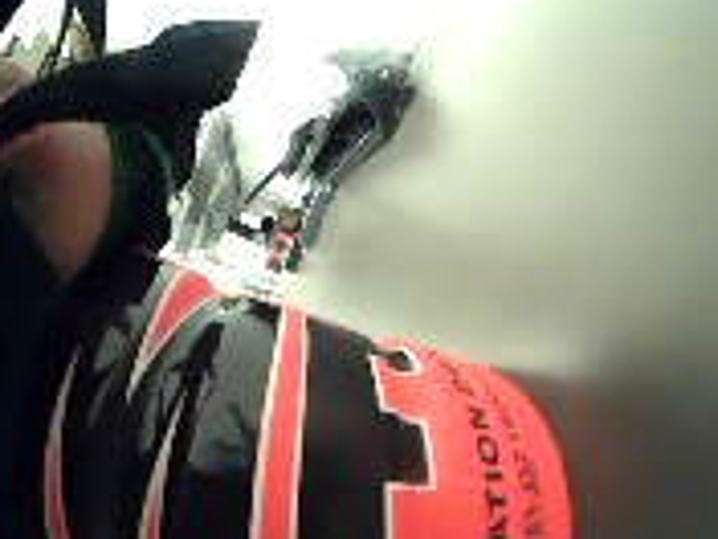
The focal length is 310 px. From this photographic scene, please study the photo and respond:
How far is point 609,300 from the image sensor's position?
74 mm

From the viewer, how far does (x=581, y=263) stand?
0.284 ft

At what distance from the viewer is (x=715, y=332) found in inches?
1.60

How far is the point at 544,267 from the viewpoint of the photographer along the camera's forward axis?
10.1 centimetres

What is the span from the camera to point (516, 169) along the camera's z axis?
12.5 cm

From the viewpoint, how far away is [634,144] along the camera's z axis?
0.242ft

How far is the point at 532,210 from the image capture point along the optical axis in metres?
0.112
